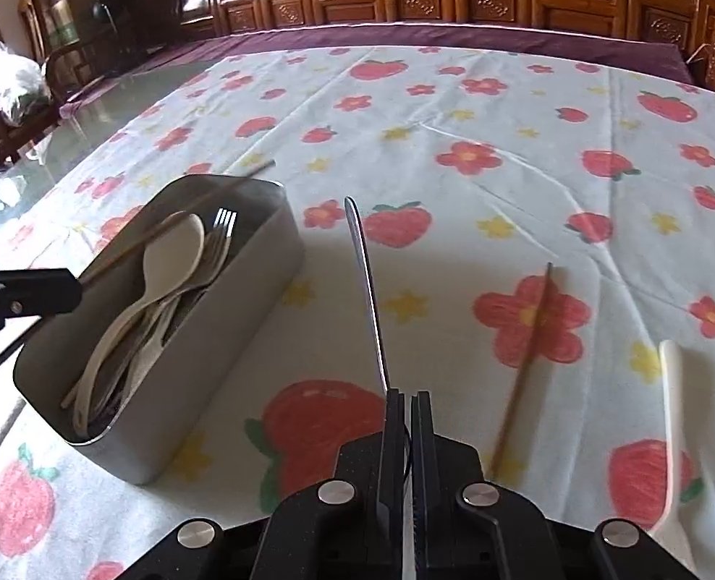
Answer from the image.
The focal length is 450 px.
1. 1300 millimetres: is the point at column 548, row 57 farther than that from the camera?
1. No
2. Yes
1
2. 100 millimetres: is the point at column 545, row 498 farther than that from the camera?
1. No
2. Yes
2
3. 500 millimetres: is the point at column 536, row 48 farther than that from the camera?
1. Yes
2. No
1
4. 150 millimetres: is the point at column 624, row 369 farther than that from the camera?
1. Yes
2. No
1
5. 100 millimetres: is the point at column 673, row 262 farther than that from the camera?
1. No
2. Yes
2
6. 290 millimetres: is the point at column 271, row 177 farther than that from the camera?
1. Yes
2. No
1
